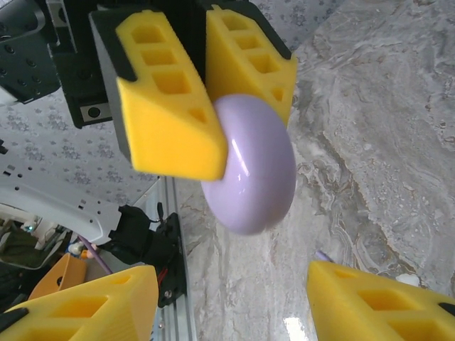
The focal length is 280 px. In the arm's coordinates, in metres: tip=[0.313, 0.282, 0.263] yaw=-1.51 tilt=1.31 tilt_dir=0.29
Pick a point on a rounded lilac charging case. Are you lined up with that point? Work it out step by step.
Rounded lilac charging case: pixel (259, 167)
Going straight down, the gripper lands: below the picture
Gap right in the picture ≈ 0.030 m
Gap up in the picture ≈ 0.014 m
Picture right, in the arm's axes = (cos(yaw), sin(yaw)) = (cos(-1.51), sin(-1.51)) = (0.061, -0.998)
Picture up, in the arm's axes = (-sin(yaw), cos(yaw)) = (0.998, 0.061)
Move = gap right · picture right + gap up · picture up = 0.030 · (0.061, -0.998) + 0.014 · (0.998, 0.061) = (0.016, -0.029) m
Target = tip + move = (0.313, 0.282) + (0.016, -0.029) = (0.329, 0.253) m
Length of the move = √(0.016² + (-0.029)²) = 0.033 m
Lined up (within 0.02 m)? 0.033 ≥ 0.02, so no
